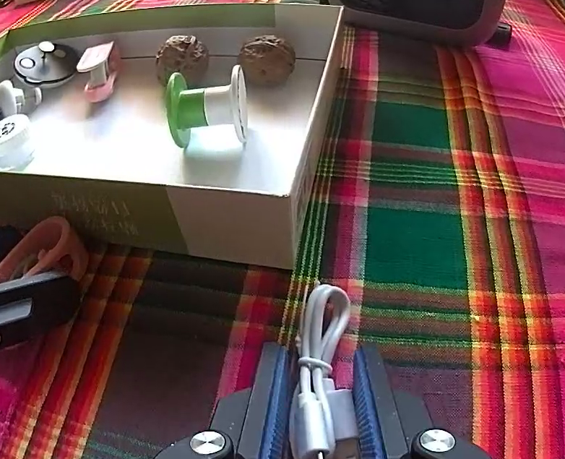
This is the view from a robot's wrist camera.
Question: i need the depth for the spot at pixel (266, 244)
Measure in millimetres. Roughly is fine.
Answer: 139

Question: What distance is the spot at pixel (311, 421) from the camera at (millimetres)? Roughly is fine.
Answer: 98

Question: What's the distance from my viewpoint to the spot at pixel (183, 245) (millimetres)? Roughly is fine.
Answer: 148

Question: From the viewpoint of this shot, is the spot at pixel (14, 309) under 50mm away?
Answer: no

